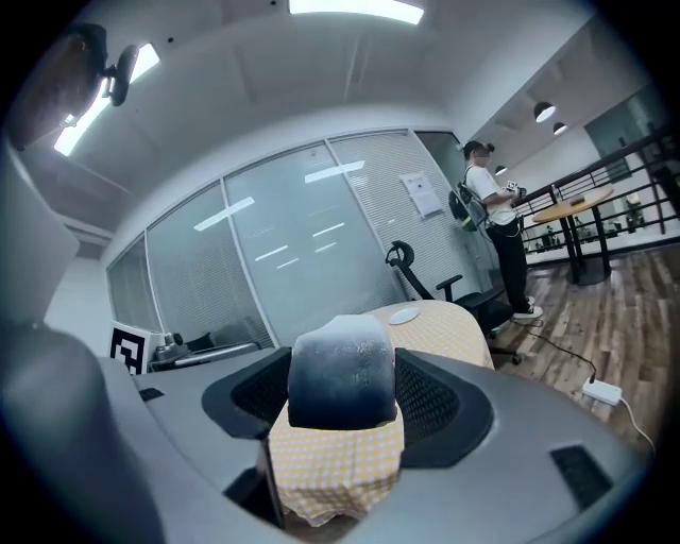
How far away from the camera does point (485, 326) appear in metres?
0.690

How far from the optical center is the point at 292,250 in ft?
4.058

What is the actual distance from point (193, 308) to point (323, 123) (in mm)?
2237

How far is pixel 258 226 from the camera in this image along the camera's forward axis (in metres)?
1.219

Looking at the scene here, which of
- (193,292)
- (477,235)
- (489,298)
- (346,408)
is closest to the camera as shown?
(346,408)

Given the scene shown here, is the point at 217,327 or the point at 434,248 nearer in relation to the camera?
the point at 217,327

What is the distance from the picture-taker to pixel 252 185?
4.082ft

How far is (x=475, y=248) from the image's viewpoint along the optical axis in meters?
1.451

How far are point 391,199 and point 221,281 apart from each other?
1.646 meters

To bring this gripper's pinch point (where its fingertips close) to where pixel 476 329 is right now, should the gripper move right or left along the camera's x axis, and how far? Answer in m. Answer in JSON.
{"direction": "right", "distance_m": 0.385}

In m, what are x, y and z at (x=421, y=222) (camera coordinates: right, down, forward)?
(0.758, -0.460, 1.394)

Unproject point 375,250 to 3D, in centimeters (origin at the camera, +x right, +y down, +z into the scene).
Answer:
(29.0, -17.6, 132.1)

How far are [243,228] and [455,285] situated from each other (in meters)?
1.993

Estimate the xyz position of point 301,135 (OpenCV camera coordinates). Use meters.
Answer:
(-0.410, -1.401, 1.344)

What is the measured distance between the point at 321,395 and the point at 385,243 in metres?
1.347

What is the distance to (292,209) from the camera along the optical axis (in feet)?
4.160

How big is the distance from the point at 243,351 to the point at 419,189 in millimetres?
1794

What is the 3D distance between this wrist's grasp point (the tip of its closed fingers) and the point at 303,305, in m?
1.155

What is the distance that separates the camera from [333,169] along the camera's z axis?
1.351 meters

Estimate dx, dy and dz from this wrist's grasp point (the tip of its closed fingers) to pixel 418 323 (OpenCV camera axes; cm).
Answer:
(31.1, 15.4, 47.6)

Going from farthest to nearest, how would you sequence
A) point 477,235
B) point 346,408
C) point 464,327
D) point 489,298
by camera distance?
point 477,235 > point 489,298 > point 464,327 > point 346,408

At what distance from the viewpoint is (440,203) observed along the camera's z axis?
143.8 centimetres

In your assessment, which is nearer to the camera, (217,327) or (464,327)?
(464,327)

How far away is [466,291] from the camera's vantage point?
1386 mm

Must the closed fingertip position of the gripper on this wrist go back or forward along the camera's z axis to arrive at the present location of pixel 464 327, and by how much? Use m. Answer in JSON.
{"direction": "forward", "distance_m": 0.289}

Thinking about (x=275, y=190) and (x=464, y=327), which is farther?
(x=275, y=190)

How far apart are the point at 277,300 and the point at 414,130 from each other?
2485 mm
